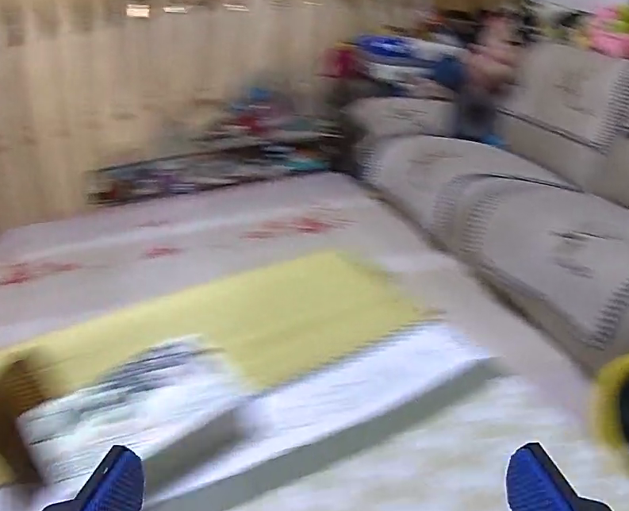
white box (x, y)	(156, 413)
